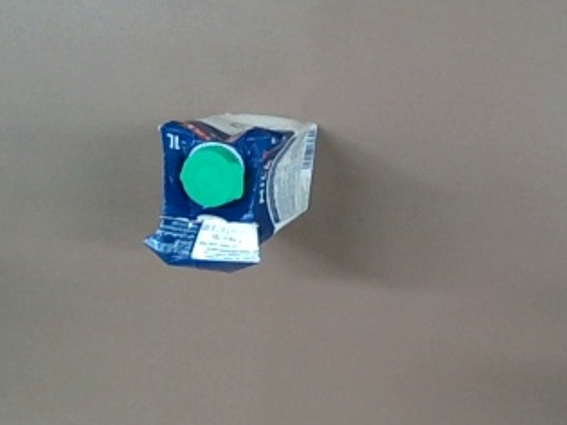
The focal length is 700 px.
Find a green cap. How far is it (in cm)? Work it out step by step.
Location: (211, 177)
Edge pixels: (180, 175), (243, 175)
Size in pixels = 243 - 180 = 63 px
Real size ≈ 3.4 cm
Depth = focal length * real size / size in pixels = 700 * 3.4 / 63 = 37.8 cm
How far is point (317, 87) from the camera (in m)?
0.55
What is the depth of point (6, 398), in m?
0.60
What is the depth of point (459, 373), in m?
0.59
